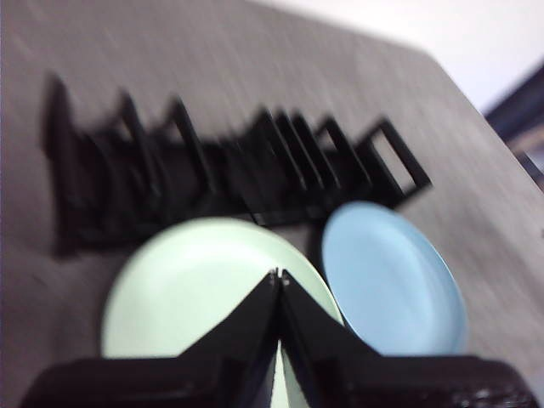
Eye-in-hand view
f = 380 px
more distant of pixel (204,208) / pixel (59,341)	Pixel (204,208)
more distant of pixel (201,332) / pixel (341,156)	Pixel (341,156)
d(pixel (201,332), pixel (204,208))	11.5 cm
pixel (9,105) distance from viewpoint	34.2 cm
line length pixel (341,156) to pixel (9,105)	33.1 cm
